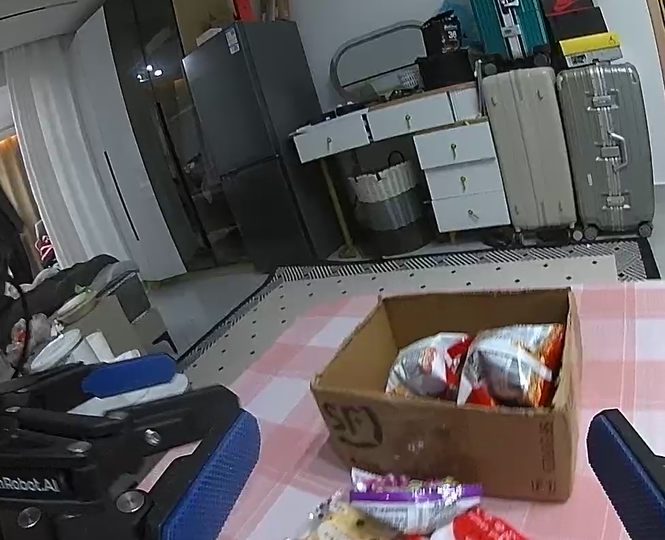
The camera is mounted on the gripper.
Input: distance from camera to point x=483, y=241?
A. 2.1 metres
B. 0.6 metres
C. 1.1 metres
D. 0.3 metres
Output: A
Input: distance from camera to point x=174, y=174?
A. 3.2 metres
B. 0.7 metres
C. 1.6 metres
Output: A
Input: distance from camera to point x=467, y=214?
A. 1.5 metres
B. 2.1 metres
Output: B
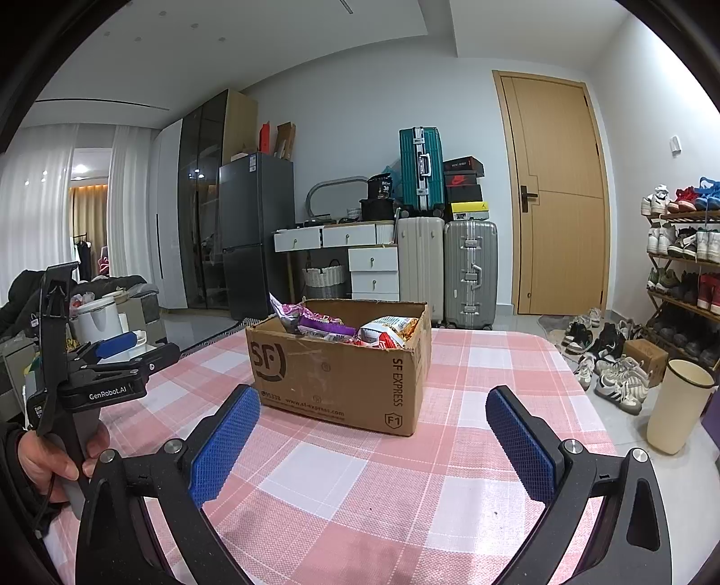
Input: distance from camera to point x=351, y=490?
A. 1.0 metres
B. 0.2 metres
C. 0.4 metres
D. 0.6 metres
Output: B
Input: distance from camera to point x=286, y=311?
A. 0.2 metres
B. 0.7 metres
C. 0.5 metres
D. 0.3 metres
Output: D
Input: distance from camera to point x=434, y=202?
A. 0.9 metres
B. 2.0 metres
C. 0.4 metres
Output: B
